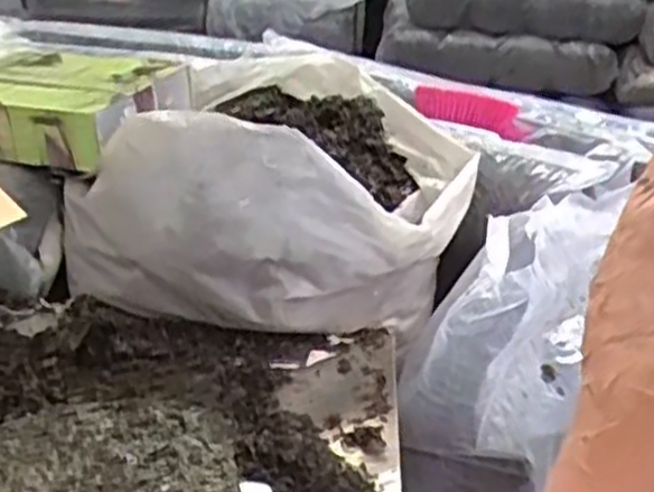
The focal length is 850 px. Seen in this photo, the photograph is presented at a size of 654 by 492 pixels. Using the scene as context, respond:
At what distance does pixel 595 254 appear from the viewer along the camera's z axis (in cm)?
127.6

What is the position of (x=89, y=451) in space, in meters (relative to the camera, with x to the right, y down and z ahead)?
(-0.177, 0.153, 0.625)

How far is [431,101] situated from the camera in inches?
58.49

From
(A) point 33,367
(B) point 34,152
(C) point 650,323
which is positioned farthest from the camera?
(B) point 34,152

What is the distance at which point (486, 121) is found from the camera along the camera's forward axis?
1.473 metres

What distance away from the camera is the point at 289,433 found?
935 mm

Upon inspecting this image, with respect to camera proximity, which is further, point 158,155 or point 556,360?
point 556,360

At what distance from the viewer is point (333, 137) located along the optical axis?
4.038 feet

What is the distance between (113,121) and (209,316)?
27.3 centimetres

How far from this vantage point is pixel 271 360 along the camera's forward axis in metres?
1.059

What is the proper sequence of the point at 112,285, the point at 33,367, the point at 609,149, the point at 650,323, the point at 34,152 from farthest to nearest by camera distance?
the point at 609,149
the point at 34,152
the point at 112,285
the point at 33,367
the point at 650,323

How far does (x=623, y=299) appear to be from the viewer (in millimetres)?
201

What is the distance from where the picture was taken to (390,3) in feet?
9.157

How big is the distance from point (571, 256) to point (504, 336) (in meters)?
0.330

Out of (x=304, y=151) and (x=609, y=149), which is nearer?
(x=304, y=151)

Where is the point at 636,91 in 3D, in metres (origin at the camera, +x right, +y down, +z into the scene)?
(0.971, -0.484, 2.710)

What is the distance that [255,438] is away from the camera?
90.9 cm

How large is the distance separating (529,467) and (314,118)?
582 mm

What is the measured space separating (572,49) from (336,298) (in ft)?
6.302

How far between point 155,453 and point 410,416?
17.44 inches

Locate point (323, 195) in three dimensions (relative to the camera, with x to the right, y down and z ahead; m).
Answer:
(-0.005, -0.057, 0.967)

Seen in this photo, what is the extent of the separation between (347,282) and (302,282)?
6.0cm
